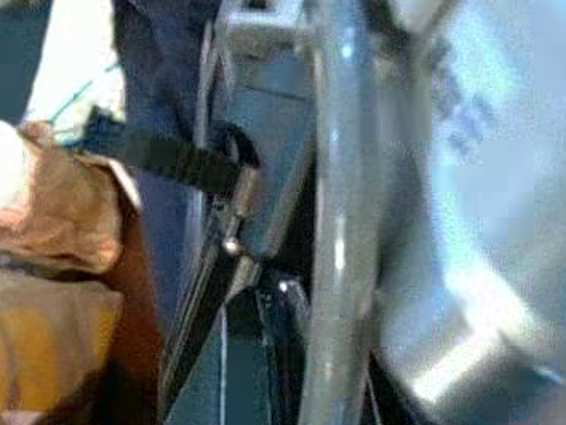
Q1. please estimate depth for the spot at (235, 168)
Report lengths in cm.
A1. Roughly 9.7cm from the viewpoint.

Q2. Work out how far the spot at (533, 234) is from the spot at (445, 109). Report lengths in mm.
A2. Close to 16mm.

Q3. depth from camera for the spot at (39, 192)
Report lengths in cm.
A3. I'd estimate 49.4cm.

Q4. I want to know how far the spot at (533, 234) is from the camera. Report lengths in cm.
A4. About 6.5cm.

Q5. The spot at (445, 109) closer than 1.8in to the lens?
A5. no

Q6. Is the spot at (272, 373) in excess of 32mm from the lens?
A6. yes

